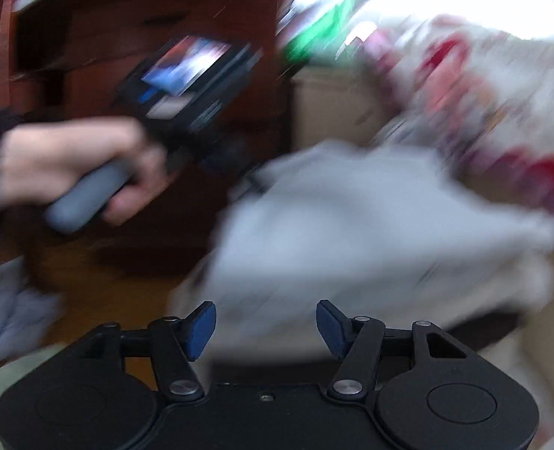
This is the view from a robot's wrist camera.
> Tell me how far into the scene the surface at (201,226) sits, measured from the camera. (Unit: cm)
47.2 centimeters
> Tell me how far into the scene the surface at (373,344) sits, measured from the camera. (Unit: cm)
7.6 centimeters
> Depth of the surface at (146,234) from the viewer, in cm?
45.6 centimeters
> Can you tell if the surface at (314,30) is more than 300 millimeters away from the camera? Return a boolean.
true
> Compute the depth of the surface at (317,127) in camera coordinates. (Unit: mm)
636 millimeters
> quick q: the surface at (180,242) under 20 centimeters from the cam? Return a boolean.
false
